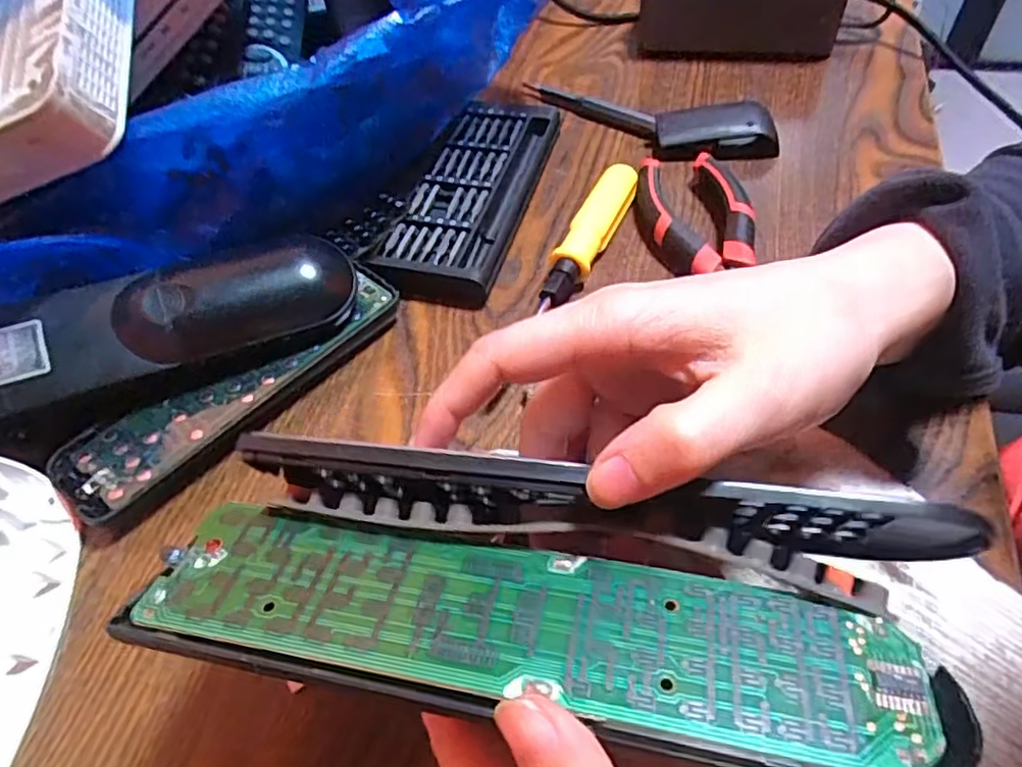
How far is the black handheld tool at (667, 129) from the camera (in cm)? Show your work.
Opposite edges: (530, 92), (768, 110)
Actual span across the view ≈ 14.5 cm
Span in the image = √((768 - 530)² + (110 - 92)²) = 239 px
Focal length ≈ 650 px
Depth = focal length × actual span / span in the image = 650 × 14.5 / 239 = 39.4 cm
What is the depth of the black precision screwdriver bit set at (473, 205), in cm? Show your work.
Opposite edges: (503, 105), (417, 299)
Actual span across the view ≈ 11.7 cm
Span in the image = √((503 - 417)² + (299 - 105)²) = 212 px
Depth = focal length × actual span / span in the image = 650 × 11.7 / 212 = 35.9 cm
